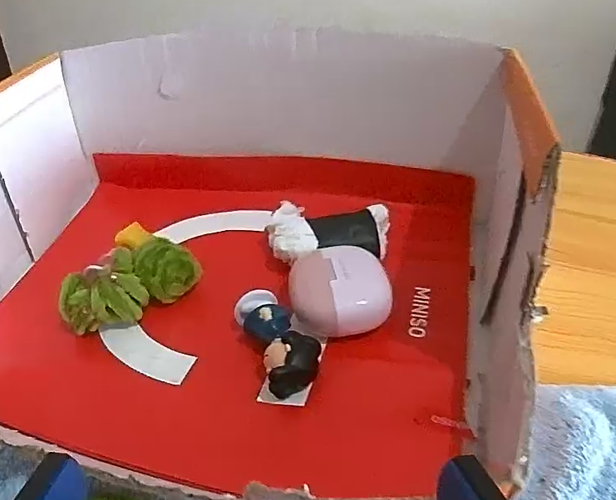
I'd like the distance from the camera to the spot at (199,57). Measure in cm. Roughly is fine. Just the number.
29
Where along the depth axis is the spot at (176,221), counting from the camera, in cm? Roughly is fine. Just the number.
31
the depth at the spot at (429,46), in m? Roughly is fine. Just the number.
0.25
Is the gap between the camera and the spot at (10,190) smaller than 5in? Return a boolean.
False
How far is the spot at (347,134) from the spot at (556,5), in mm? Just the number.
1111
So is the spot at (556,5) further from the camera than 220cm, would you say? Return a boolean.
False
